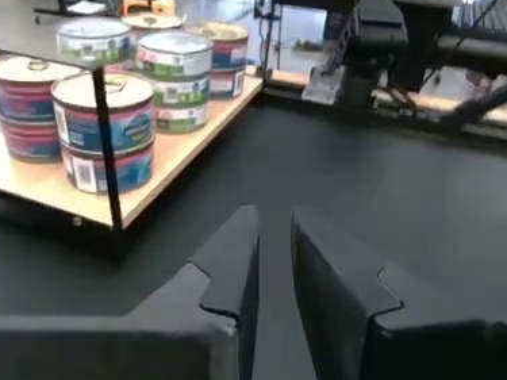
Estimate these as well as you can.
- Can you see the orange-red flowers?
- no
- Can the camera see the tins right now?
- yes
